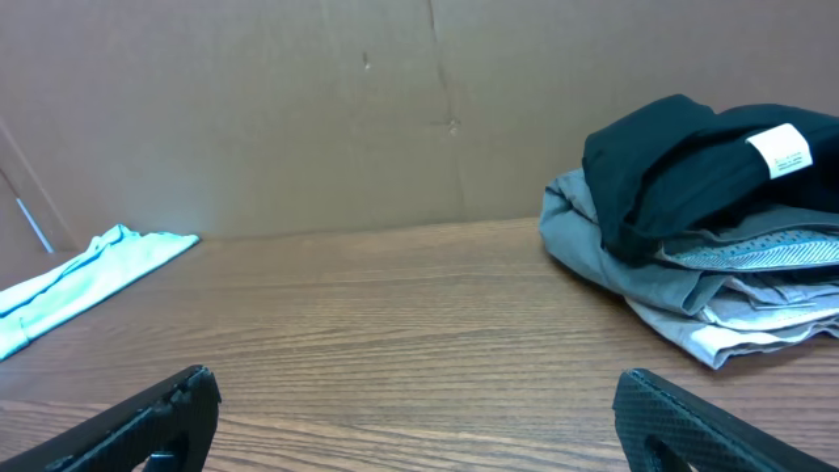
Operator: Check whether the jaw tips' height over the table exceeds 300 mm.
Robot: Nope.
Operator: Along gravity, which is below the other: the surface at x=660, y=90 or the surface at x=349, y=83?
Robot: The surface at x=660, y=90.
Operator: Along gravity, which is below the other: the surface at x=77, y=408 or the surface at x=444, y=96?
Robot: The surface at x=77, y=408.
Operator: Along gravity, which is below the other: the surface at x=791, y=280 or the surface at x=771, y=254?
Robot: The surface at x=791, y=280.
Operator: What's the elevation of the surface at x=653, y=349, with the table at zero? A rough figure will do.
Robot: 0 mm.
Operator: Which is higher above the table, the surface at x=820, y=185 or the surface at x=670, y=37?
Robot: The surface at x=670, y=37.
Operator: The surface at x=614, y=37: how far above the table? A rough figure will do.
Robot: 222 mm.
